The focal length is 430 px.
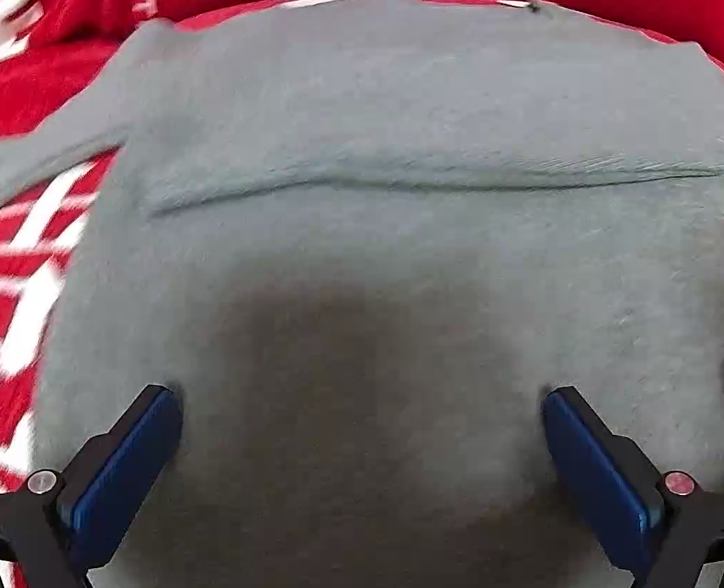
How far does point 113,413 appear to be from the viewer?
4.37 inches

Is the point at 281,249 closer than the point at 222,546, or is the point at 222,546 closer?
the point at 222,546

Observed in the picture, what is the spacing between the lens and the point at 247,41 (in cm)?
23.4

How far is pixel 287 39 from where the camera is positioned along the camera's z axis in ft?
0.767

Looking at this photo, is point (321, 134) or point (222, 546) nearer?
point (222, 546)

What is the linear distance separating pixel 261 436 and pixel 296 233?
6.6cm

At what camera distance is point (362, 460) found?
10.6cm

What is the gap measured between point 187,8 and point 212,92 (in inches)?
12.53

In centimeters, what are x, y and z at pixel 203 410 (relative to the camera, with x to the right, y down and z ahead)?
(-4.4, 3.3, 11.2)

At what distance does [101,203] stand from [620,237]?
0.633 ft

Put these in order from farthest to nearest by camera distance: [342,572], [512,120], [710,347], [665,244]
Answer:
1. [512,120]
2. [665,244]
3. [710,347]
4. [342,572]

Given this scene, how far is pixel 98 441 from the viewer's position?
8.0 centimetres

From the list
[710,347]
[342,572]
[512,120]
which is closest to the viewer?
[342,572]

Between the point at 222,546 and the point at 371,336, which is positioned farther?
the point at 371,336

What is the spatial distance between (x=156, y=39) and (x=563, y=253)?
0.281 m

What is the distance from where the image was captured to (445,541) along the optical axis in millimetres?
96

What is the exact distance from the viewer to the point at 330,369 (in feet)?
0.388

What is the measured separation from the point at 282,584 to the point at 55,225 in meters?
0.168

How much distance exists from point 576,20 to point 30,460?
0.453 metres

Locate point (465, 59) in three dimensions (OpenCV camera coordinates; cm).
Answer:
(5.5, -12.3, 20.1)

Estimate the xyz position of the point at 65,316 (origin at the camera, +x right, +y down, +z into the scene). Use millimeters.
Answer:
(-101, 9, 124)

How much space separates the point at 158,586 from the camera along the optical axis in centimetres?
8.7

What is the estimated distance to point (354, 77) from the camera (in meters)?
0.180
